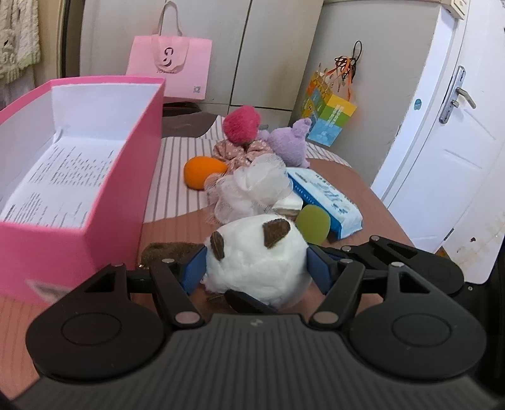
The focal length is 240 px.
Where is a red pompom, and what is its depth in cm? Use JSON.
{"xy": [241, 125], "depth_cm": 30.6}
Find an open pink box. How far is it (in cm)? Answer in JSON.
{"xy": [95, 177], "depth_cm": 25.3}
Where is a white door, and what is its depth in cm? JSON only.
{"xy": [442, 158], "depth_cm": 68.2}
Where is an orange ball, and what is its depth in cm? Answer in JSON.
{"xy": [202, 172], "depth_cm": 26.9}
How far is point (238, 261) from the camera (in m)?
0.130
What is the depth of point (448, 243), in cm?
112.2
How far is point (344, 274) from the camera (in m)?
0.085
